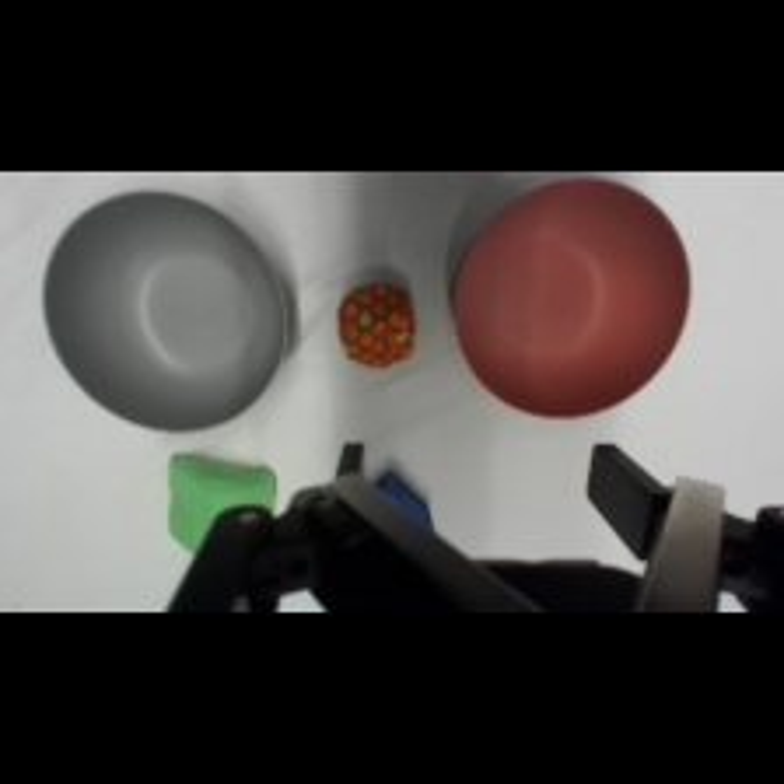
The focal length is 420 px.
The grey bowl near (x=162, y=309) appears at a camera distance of 0.36 m.
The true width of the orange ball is 0.06 m.
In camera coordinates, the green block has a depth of 0.36 m.
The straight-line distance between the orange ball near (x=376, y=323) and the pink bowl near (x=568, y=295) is 0.17 m.
